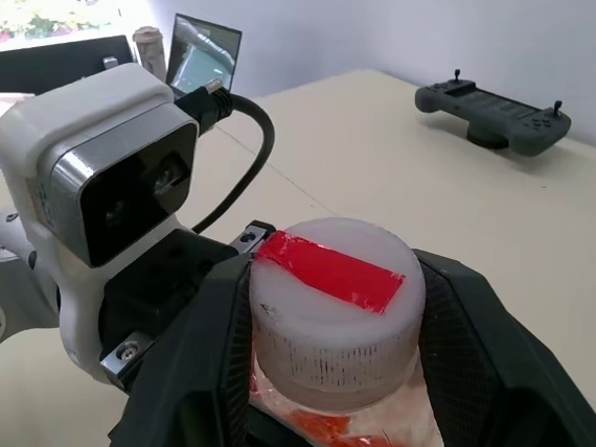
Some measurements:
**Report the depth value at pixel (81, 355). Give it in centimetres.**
approx. 14.4cm

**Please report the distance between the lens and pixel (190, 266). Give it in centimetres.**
approx. 14.5cm

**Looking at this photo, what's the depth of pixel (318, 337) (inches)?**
approx. 3.1in

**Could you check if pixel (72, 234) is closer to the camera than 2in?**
no

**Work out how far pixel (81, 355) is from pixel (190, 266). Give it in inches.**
approx. 2.0in

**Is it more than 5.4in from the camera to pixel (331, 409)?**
no

